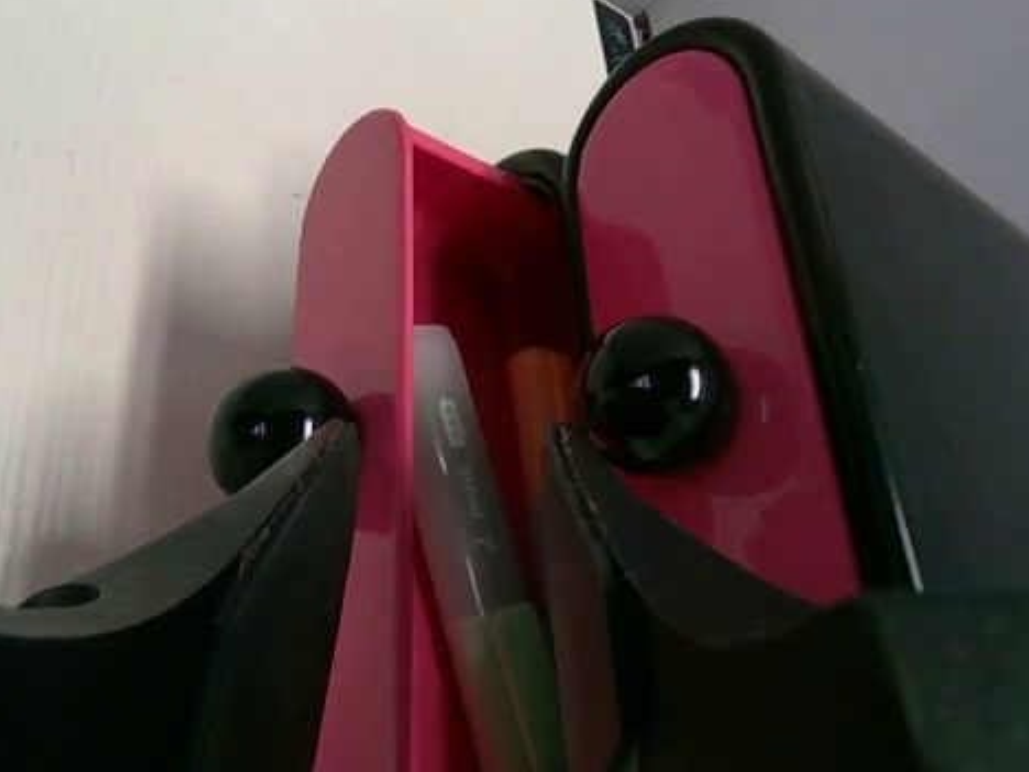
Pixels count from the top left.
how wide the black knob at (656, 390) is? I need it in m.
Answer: 0.03 metres
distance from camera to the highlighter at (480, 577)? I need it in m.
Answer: 0.19 metres
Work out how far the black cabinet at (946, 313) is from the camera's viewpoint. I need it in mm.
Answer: 184 millimetres
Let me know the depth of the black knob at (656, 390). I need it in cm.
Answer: 16 centimetres
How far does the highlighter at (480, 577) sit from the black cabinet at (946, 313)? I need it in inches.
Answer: 5 inches
